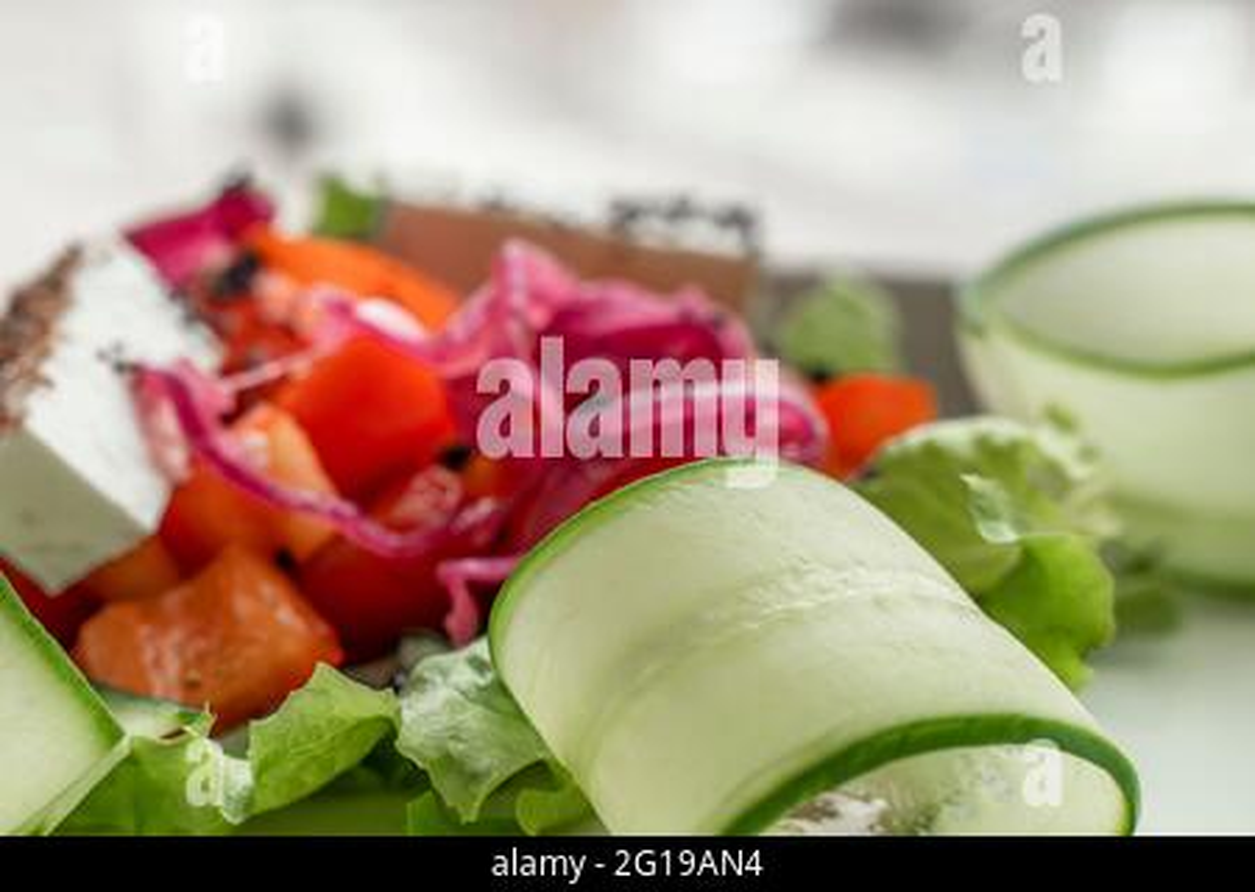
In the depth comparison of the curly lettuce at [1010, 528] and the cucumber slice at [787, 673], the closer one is the cucumber slice.
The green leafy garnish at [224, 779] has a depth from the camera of 33 cm.
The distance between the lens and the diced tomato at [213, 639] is 36 cm.
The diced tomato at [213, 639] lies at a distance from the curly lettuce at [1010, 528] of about 9 cm.
